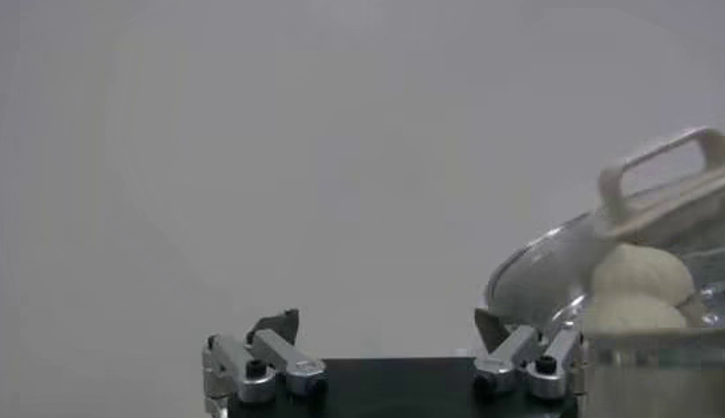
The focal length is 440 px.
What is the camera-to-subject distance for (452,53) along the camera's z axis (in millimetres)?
621

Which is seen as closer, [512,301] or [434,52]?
[512,301]

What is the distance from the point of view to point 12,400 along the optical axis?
58.4 cm

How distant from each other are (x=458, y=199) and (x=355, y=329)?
235 millimetres

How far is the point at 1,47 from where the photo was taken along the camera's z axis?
57.4 centimetres

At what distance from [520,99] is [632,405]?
49.6 cm

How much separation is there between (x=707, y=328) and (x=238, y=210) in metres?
0.526

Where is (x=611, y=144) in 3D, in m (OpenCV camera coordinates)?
(0.371, -0.096, 0.647)

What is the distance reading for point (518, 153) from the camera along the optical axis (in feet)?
2.075

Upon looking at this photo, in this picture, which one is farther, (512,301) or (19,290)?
(19,290)

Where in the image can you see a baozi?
(640, 276)

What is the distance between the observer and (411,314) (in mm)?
622

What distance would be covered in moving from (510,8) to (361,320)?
1.621 feet

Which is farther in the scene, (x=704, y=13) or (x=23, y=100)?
(x=704, y=13)

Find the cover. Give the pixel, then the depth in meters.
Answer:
(560, 250), 0.403 meters

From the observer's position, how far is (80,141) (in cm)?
58.4

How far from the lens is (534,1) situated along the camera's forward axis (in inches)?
24.88

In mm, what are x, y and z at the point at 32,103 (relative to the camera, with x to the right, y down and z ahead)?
(-439, -140, 579)

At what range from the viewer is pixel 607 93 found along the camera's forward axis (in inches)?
25.41
